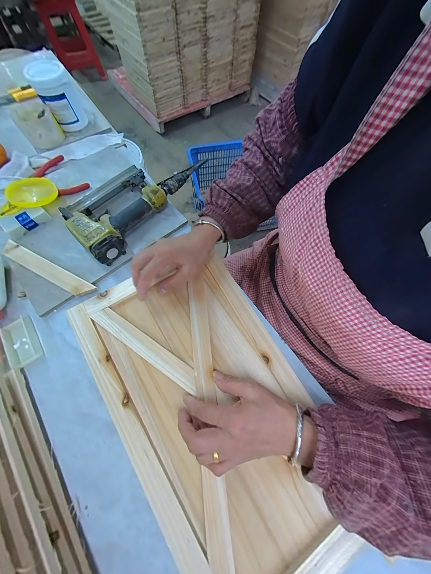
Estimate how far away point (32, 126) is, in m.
0.412
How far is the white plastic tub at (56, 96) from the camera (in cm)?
45.3
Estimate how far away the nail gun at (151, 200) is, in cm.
37.8
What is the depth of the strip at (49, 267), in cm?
33.6
